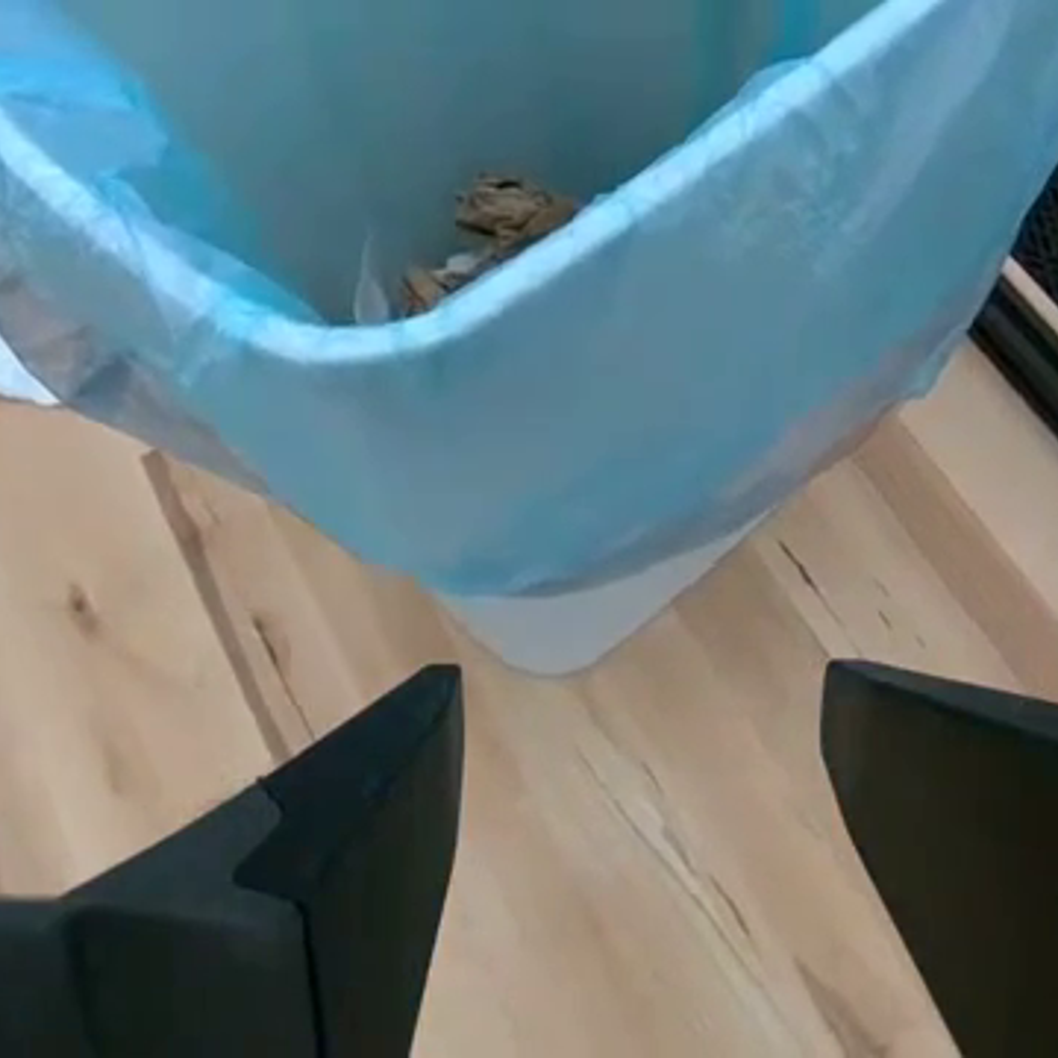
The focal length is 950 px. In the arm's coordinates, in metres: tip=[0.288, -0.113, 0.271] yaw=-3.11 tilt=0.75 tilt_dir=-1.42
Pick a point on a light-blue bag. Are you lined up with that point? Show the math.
Light-blue bag: at (271, 89)
Going straight down, the gripper lands at: (660, 856)
Gap right in the picture ≈ -0.104 m
Gap up in the picture ≈ 0.202 m
Picture right, in the arm's axes = (cos(yaw), sin(yaw)) = (cos(-3.11), sin(-3.11)) = (-1.000, -0.032)
Picture up, in the arm's axes = (-sin(yaw), cos(yaw)) = (0.032, -1.000)
Move = gap right × picture right + gap up × picture up = -0.104 × (-1.000, -0.032) + 0.202 × (0.032, -1.000) = (0.110, -0.199) m
New position = tip + move = (0.288, -0.113) + (0.110, -0.199) = (0.398, -0.312) m
Distance to move = √(0.110² + (-0.199)²) = 0.227 m
Lined up (within 0.02 m)? 0.227 ≥ 0.02, so no
